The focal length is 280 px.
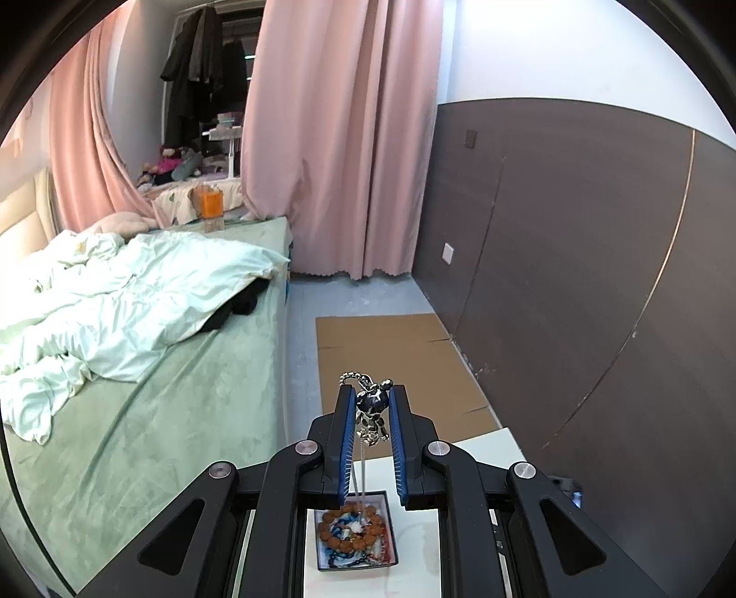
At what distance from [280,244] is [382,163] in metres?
0.727

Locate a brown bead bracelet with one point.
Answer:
[352, 534]

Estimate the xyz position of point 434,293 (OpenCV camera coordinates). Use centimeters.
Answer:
(37.6, -15.8, 163.0)

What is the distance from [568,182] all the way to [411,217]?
1.077 metres

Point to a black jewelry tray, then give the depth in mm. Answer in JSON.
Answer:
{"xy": [390, 529], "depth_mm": 312}

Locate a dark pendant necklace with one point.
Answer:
(371, 404)

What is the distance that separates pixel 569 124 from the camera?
1.822 ft

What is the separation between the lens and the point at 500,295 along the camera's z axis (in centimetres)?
104.8

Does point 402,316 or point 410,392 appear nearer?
point 410,392

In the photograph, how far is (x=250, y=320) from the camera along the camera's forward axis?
731 mm

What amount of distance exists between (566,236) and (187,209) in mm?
1844

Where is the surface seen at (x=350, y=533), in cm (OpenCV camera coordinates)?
(-2.8, 30.5, 32.1)

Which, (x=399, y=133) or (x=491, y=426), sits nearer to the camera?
(x=491, y=426)

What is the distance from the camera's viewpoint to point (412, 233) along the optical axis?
5.590ft

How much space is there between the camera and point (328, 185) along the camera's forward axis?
54.96 inches

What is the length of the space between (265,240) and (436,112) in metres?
1.261

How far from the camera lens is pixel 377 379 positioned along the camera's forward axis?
1.198 metres

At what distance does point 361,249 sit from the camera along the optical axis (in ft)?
5.461

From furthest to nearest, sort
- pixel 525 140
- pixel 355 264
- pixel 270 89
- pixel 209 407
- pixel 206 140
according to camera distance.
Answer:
pixel 206 140 > pixel 355 264 > pixel 270 89 > pixel 525 140 > pixel 209 407

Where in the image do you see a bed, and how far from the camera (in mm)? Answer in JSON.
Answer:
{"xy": [184, 414], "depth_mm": 460}

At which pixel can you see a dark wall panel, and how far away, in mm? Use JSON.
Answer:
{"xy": [598, 276], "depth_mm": 588}

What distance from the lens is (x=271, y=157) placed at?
1212mm
